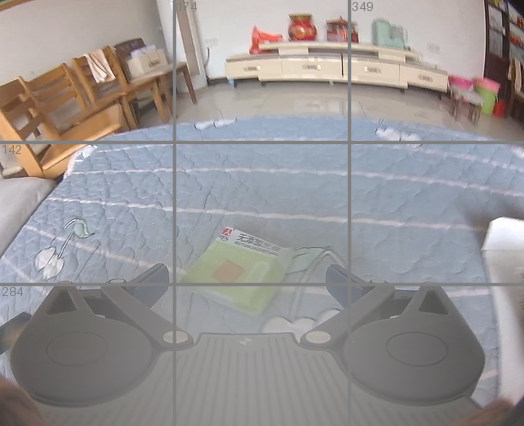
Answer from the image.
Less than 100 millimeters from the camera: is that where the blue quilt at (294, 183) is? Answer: no
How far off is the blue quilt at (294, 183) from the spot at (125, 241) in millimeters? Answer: 155
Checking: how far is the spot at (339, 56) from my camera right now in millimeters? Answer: 1802
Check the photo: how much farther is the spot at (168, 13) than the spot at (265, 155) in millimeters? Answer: 1479
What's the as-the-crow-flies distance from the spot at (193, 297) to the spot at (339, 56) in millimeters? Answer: 2348
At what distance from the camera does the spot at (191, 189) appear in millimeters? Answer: 225
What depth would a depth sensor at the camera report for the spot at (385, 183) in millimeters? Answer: 194
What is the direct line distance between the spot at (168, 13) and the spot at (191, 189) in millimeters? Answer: 2524
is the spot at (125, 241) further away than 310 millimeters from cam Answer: no
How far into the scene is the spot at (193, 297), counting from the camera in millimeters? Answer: 142
